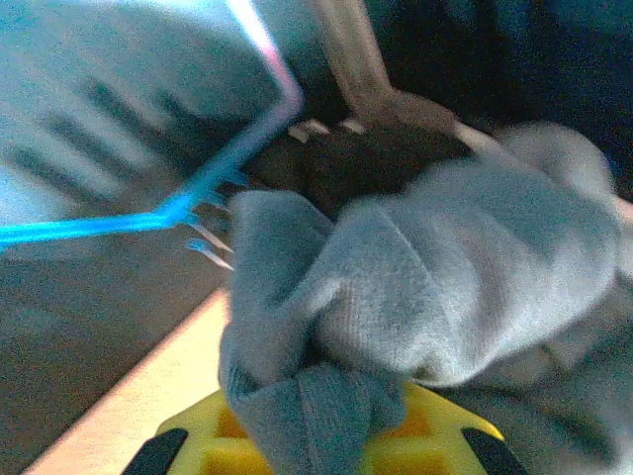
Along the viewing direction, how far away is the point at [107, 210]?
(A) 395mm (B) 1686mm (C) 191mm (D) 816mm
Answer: (A) 395mm
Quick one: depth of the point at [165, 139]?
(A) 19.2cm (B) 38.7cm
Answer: (B) 38.7cm
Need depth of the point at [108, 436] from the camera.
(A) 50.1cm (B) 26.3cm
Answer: (A) 50.1cm
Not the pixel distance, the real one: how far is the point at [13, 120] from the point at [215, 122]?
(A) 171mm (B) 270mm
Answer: (A) 171mm
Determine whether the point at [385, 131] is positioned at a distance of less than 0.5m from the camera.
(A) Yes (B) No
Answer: (A) Yes
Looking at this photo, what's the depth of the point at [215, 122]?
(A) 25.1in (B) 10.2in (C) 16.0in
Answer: (C) 16.0in
